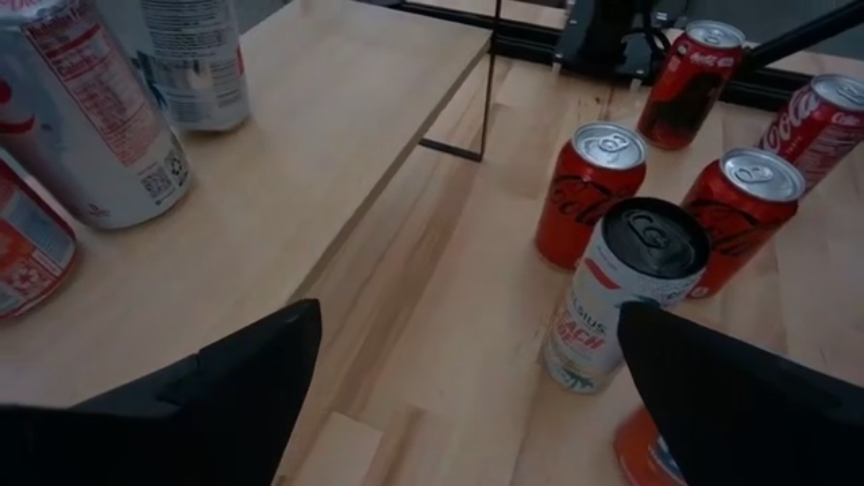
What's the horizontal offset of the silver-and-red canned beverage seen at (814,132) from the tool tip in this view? Roughly 32 cm to the right.
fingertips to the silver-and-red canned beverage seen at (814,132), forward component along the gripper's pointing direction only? Estimated 29 cm.
